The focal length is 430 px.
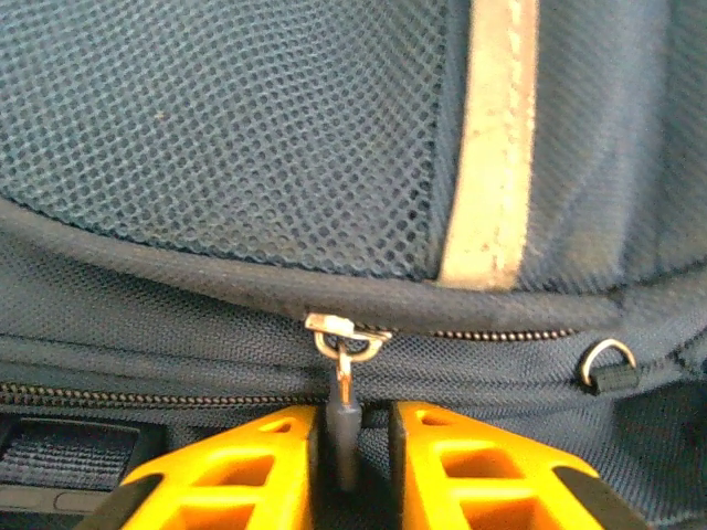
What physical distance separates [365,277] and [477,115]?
31 millimetres

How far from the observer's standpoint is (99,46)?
72 millimetres

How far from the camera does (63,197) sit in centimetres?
6.5

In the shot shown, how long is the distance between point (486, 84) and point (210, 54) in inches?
1.86

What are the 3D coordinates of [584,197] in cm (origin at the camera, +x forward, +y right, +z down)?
(6.7, 3.7, -1.0)

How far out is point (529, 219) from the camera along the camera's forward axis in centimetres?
6.8

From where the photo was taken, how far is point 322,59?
0.278ft

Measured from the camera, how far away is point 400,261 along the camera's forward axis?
6.6 centimetres

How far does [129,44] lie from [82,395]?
0.207ft

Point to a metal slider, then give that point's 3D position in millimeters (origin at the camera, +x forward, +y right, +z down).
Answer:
[345,331], at (66, -1, 11)

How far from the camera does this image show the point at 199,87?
0.073 m

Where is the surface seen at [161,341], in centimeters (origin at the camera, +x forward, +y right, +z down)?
(7.5, -3.3, 1.4)

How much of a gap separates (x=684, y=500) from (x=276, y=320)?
0.280 ft

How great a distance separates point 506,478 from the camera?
0.061m

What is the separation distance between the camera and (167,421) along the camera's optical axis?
82 millimetres
